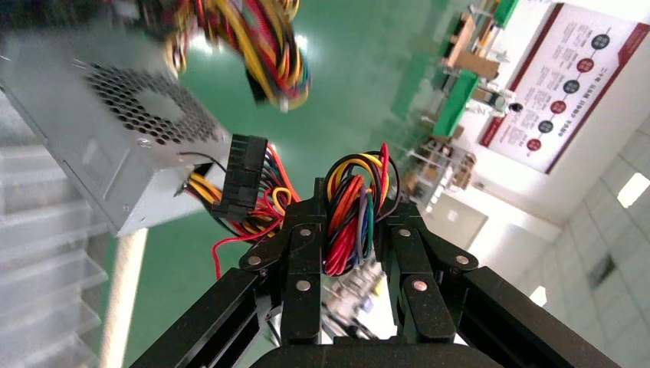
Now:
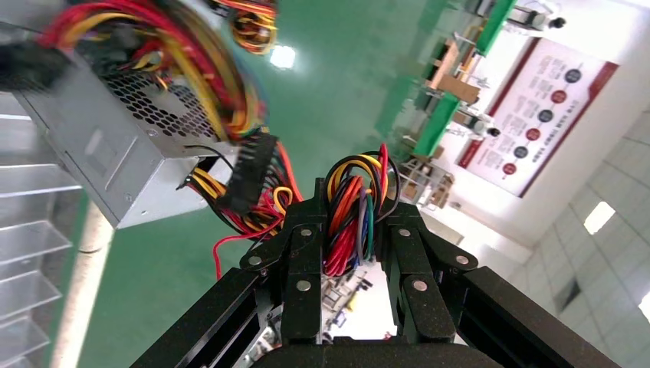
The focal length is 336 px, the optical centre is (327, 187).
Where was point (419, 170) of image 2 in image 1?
[439, 152]
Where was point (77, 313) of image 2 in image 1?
[122, 293]
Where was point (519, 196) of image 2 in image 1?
[545, 173]
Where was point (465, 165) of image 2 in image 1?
[487, 144]
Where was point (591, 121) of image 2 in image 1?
[622, 88]
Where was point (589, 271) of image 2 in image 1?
[624, 245]
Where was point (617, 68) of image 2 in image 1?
[648, 29]
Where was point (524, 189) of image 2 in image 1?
[550, 165]
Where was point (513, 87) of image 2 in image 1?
[534, 58]
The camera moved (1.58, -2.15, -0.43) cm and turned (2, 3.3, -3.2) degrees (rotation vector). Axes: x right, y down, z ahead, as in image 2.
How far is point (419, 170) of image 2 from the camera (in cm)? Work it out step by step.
Match in image 1: (439, 152)
Lens distortion: small
With the camera's turn undone = (439, 152) rotated by (-2, -3.3, 3.2) degrees = (419, 170)
Parallax in x = 419 - 419 = 0 px, too small to triangulate
Depth by eye ≈ 982.6 cm
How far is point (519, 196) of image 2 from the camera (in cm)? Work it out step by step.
Match in image 1: (545, 173)
Lens distortion: small
With the camera's turn undone = (545, 173) rotated by (-2, -3.3, 3.2) degrees = (519, 196)
Parallax in x = 519 - 519 = 0 px, too small to triangulate
Depth by eye ≈ 1029.6 cm
